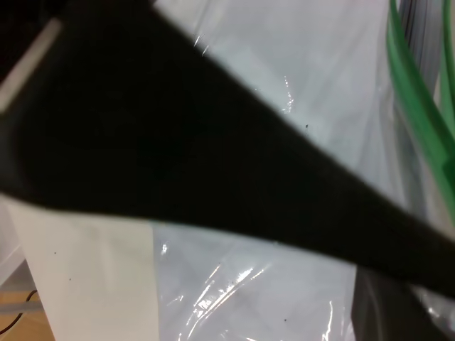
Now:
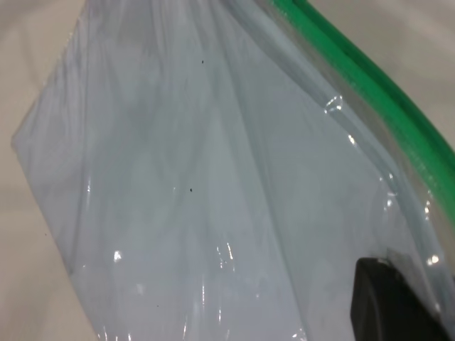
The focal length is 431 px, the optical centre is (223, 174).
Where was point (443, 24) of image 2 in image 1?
out of view
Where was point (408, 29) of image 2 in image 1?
out of view
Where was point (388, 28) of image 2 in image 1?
out of view
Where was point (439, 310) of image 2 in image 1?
on the gripper
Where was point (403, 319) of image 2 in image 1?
on the gripper
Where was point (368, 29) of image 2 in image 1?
out of view
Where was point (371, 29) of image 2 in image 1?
out of view
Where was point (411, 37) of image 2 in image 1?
out of view
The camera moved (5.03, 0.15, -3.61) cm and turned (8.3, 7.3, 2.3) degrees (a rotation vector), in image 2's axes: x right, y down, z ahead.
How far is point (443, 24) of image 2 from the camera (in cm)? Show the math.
In image 1: out of view, so can't triangulate
Estimated depth: about 21.3 cm
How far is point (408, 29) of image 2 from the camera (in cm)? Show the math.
In image 1: out of view, so can't triangulate
Estimated depth: about 21.9 cm
